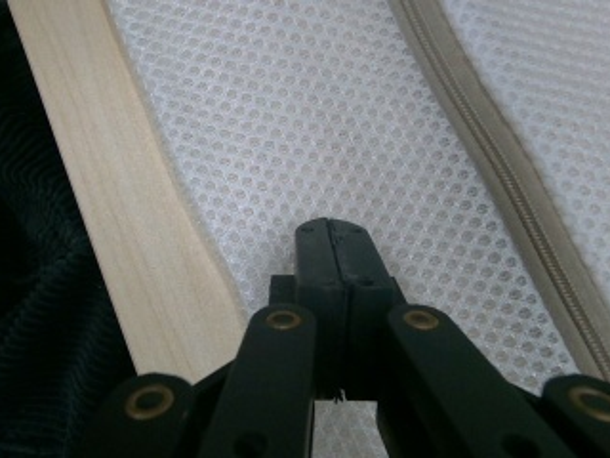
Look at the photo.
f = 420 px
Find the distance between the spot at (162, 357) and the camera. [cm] about 11.2 cm
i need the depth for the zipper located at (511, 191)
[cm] about 11.2 cm
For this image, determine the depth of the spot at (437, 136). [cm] about 11.5 cm
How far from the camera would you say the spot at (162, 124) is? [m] about 0.118 m
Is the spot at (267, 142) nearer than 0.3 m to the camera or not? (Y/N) Y
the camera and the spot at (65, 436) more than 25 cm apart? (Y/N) N
